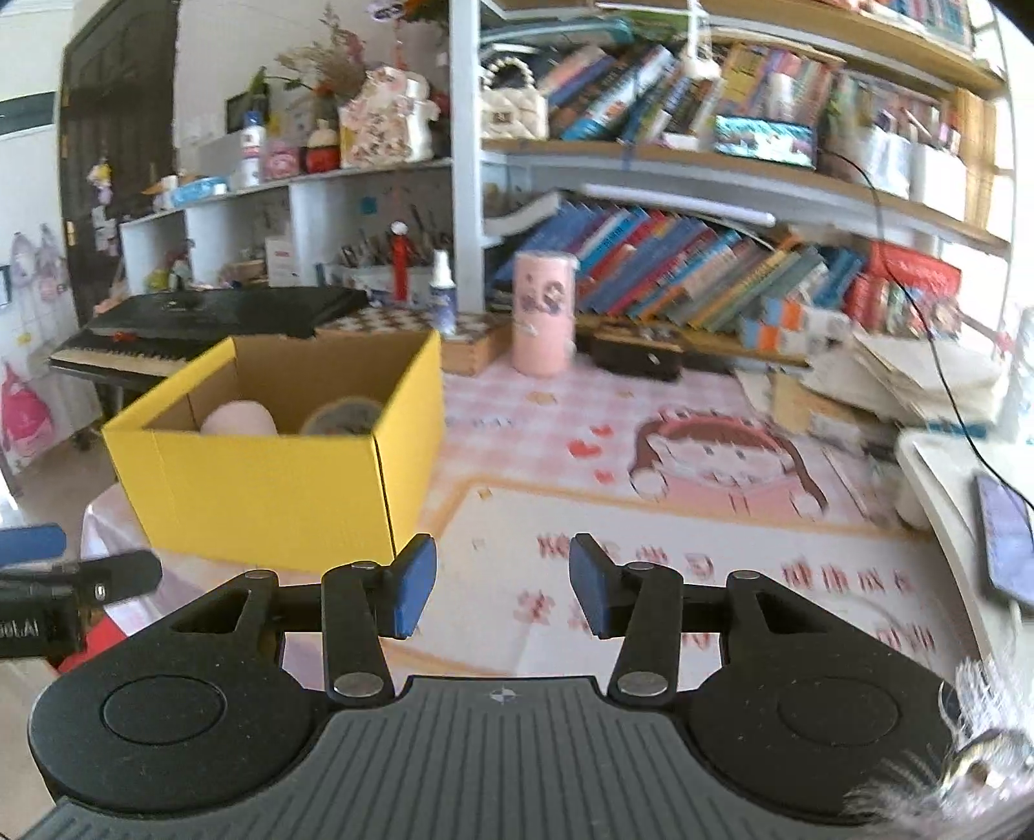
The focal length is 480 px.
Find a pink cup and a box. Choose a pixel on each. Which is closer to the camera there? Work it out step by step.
Pink cup: at (543, 275), depth ≈ 59.8 cm
Box: at (285, 500), depth ≈ 29.2 cm
Compare the depths: 29.2 < 59.8
Closer to the camera: box
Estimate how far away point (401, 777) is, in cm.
4.0
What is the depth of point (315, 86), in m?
0.916
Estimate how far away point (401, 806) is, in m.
0.036
